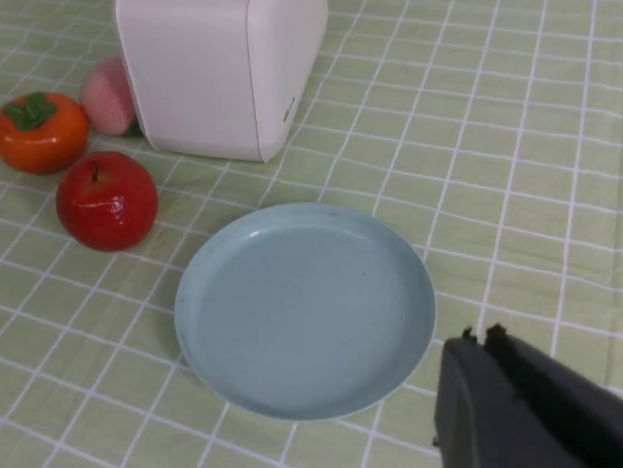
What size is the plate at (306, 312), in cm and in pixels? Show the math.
True size ≈ 18.7 cm
Edges: (175, 312), (436, 312)
Size in pixels = 436 - 175 = 261 px
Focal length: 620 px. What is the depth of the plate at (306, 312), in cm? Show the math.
Depth = focal length × true size / size in pixels = 620 × 18.7 / 261 = 44.4 cm
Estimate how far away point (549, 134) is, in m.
0.54
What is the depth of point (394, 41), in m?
0.67
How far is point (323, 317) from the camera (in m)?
0.46
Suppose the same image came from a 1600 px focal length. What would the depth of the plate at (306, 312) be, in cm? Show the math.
Depth = focal length × true size / size in pixels = 1600 × 18.7 / 261 = 114.6 cm
